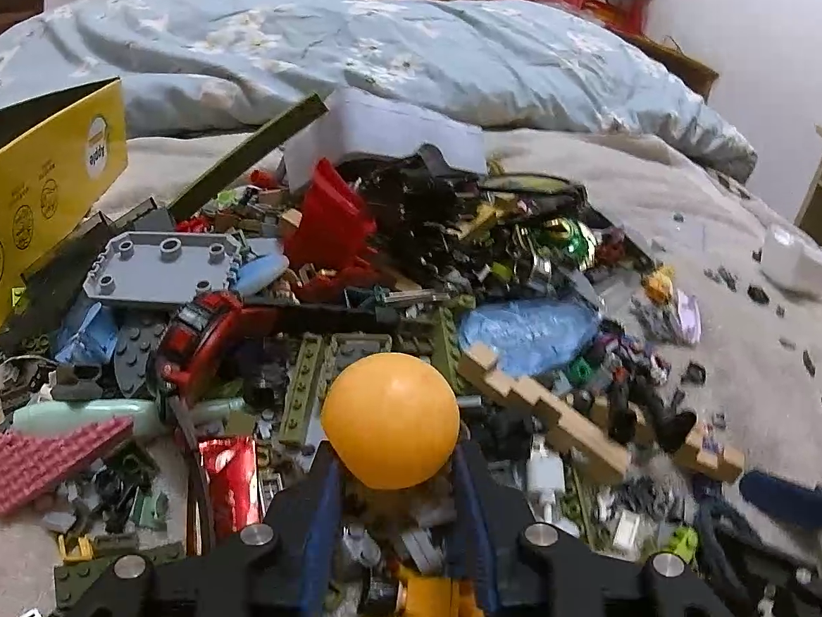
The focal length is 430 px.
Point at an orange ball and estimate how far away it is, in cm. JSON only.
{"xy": [388, 419], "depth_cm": 10.0}
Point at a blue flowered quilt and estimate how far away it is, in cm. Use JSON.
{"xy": [212, 56], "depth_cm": 42.7}
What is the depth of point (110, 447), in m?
0.116
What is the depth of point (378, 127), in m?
0.208
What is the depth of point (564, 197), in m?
0.211
